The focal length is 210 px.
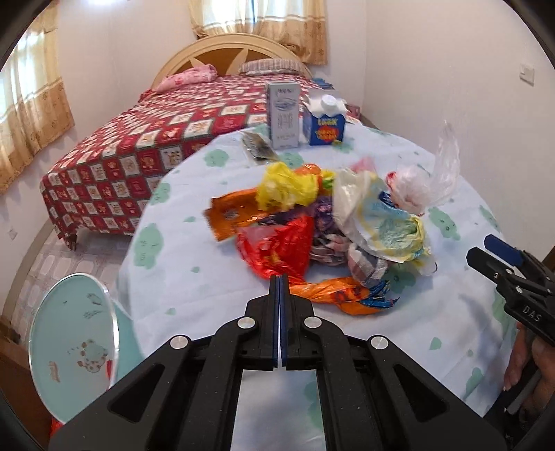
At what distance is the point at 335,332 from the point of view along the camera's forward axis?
2.75 inches

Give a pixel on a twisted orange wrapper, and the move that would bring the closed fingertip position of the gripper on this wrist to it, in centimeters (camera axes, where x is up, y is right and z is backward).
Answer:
(333,293), offset (-1.7, 4.4, -3.1)

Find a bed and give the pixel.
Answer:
(138, 146)

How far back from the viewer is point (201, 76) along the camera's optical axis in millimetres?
1604

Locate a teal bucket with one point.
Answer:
(73, 347)

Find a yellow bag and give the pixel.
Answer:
(288,187)

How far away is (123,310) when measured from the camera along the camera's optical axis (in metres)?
0.184

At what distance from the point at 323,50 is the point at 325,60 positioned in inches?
4.78

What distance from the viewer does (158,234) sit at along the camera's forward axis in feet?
0.764

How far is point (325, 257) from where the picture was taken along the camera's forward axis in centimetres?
18.3

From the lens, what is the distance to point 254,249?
0.182 m

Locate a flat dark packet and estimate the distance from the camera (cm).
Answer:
[260, 149], 36.2 cm

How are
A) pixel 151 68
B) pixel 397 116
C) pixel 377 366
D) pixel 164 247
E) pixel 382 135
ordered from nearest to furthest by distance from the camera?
pixel 377 366 → pixel 164 247 → pixel 382 135 → pixel 397 116 → pixel 151 68

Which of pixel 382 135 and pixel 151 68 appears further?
pixel 151 68

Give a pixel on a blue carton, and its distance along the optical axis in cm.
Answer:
(324, 125), 37.4 cm

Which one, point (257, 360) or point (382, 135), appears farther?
point (382, 135)

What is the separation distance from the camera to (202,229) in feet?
0.787

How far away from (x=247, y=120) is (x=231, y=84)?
3.550 ft

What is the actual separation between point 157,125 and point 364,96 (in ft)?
8.025

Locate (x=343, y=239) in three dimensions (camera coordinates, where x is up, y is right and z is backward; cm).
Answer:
(-0.9, 5.4, -17.0)

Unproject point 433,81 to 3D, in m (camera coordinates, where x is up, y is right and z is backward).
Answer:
(1.001, 1.057, -0.892)

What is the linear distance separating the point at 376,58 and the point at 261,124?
2.110m

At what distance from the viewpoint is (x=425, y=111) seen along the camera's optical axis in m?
1.099
